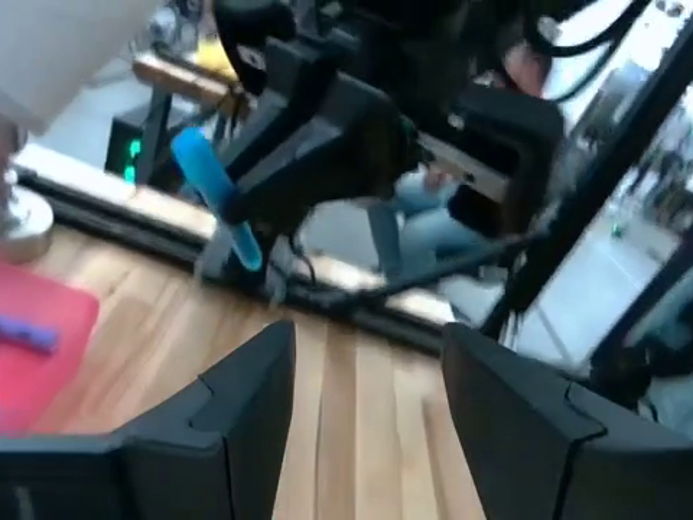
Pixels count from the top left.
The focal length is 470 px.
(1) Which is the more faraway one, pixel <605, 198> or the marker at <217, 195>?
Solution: That would be pixel <605, 198>.
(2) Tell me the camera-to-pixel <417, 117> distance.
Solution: I'd estimate 0.198 meters.
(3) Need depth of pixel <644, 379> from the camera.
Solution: Somewhere near 0.694 meters.
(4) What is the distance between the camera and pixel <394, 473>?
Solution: It's 0.482 meters away.
